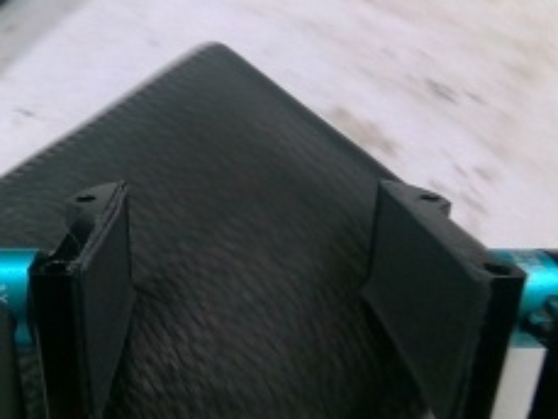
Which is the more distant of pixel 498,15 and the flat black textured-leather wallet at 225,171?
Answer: Pixel 498,15
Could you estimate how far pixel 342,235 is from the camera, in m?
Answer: 0.116 m
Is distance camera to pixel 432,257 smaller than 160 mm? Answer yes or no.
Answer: Yes
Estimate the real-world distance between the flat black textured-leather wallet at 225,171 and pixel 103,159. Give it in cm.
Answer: 3.0 cm
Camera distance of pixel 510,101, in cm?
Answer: 16.5 cm
